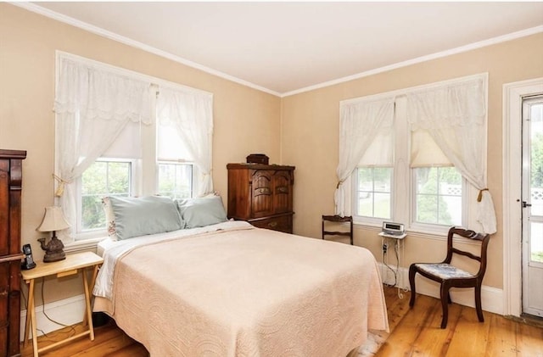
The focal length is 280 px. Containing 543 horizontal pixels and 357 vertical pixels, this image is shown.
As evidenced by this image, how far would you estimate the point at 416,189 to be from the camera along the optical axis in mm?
3283

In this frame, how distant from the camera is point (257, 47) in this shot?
2.95m

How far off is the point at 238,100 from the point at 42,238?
271 cm

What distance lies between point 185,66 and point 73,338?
2893 mm

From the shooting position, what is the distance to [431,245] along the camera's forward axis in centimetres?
315

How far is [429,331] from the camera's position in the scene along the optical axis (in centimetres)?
242

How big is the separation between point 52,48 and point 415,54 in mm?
3577

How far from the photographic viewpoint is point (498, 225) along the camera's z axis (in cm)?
274

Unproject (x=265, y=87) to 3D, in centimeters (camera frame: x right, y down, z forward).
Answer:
(-8, -140, 426)

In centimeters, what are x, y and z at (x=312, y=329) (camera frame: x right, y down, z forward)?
(23, 83, 153)

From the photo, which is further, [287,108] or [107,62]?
[287,108]

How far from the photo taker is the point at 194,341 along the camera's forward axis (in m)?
1.33

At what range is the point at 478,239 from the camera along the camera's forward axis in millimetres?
2752

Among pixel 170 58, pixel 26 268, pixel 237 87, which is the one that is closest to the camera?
pixel 26 268

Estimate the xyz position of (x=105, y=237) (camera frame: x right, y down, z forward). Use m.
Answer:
(-1.60, 0.57, 2.67)

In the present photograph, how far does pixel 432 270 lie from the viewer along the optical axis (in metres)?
2.72

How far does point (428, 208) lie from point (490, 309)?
1.13 m

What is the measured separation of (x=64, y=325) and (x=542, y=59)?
4.91 meters

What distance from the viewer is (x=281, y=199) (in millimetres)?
4043

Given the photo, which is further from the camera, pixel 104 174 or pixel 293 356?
pixel 104 174

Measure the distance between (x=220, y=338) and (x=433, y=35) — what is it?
3104mm

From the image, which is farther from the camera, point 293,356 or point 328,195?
point 328,195

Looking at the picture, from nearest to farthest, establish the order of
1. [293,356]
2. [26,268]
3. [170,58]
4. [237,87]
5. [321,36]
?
[293,356]
[26,268]
[321,36]
[170,58]
[237,87]
